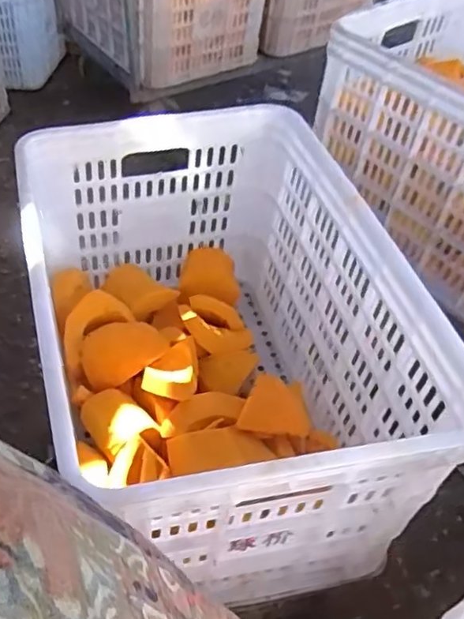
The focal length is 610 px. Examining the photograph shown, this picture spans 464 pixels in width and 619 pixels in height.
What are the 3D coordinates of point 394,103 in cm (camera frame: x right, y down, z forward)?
(21.9, -28.3, 96.5)

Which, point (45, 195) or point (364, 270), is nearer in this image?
point (364, 270)

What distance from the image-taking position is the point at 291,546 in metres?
0.602

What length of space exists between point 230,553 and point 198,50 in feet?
4.490

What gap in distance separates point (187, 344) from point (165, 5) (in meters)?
1.006

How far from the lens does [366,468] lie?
0.491 meters

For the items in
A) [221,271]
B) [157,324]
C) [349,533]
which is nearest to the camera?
[349,533]

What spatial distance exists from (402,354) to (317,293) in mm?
192

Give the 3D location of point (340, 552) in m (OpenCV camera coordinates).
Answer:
(0.112, 0.259, 0.648)

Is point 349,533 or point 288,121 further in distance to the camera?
point 288,121

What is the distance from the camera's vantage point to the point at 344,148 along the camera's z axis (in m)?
1.077

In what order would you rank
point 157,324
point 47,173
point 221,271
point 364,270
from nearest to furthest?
point 364,270
point 47,173
point 157,324
point 221,271

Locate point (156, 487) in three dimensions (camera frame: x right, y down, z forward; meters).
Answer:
(-0.056, 0.132, 0.432)

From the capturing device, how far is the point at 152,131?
80.4 cm

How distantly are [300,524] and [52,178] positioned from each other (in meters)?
0.517

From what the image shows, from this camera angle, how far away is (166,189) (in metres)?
0.870

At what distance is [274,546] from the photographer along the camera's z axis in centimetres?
59.4

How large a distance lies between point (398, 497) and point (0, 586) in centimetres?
50.2

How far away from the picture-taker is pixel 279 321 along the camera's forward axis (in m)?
0.913

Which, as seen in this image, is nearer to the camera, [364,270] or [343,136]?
[364,270]

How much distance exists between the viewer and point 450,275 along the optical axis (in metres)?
0.993

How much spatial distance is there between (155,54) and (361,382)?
1170mm

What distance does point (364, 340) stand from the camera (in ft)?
2.315
